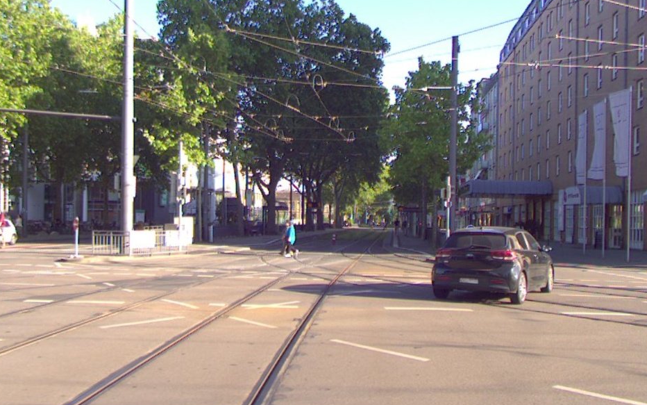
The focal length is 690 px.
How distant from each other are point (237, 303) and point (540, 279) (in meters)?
6.83

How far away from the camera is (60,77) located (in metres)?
51.4

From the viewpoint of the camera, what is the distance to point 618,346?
8.47m

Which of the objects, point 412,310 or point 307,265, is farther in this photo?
point 307,265

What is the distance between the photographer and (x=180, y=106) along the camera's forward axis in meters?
36.3

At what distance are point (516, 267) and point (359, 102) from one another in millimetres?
42628

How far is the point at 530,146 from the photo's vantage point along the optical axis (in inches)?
3097

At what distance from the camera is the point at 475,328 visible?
30.9 feet

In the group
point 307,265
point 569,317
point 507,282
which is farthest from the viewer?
point 307,265

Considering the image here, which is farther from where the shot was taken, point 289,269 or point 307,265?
point 307,265

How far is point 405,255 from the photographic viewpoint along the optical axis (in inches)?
1090

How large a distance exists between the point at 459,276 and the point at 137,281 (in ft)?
22.0

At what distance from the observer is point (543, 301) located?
12.9 m

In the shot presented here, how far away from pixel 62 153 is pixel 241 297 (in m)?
51.5

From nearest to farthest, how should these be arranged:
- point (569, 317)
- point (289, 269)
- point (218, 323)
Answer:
point (218, 323) → point (569, 317) → point (289, 269)

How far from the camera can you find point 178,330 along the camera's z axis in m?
8.56

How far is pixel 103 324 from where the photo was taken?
28.9ft

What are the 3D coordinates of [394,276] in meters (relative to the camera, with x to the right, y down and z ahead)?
(1.77, 1.83, 17.71)

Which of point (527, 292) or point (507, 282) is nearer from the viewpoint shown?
point (507, 282)

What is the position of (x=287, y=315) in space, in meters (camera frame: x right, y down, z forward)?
(-0.54, 1.62, 10.17)

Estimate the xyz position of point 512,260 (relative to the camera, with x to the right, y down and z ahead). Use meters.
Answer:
(3.49, 1.05, 13.22)

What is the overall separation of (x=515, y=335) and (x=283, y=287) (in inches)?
243

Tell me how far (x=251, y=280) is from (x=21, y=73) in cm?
3416
